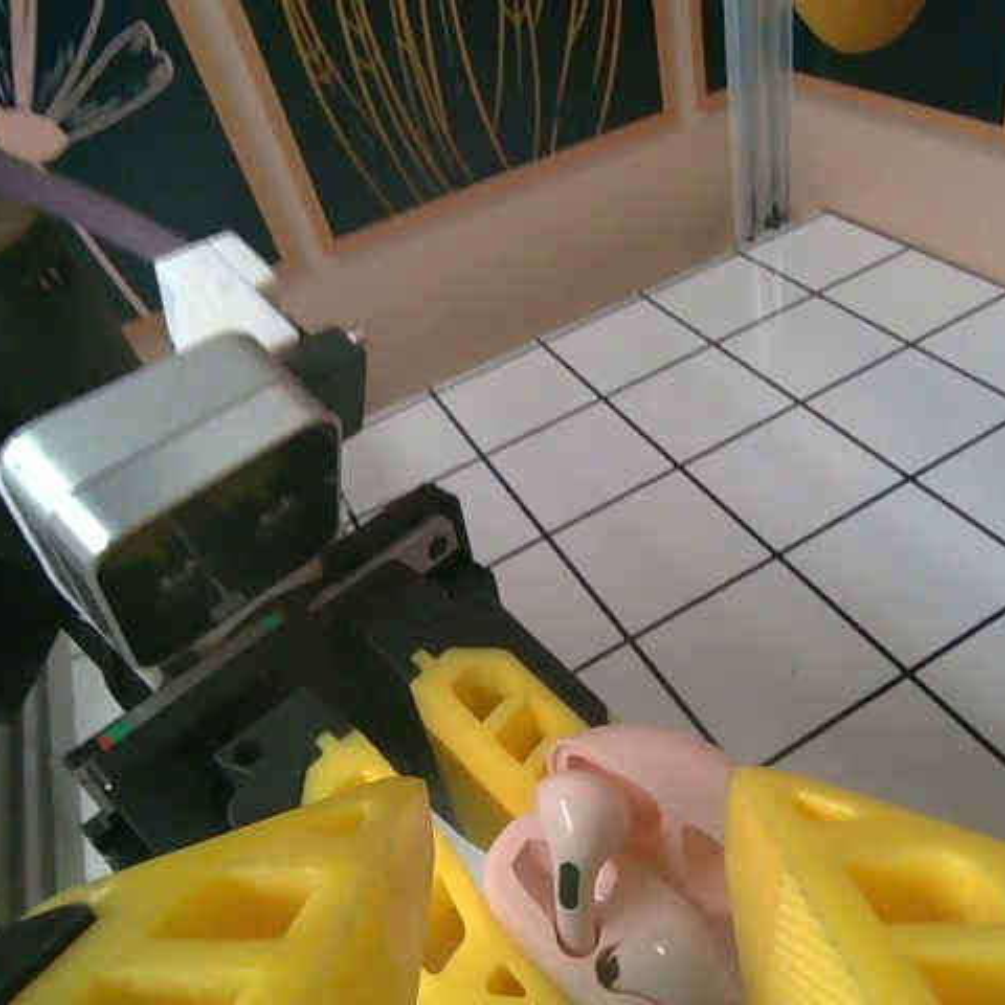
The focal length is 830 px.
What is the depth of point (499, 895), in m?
0.130
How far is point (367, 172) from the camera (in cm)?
62.7
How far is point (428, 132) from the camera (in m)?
0.632
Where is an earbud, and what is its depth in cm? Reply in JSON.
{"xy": [583, 811], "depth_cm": 12.1}
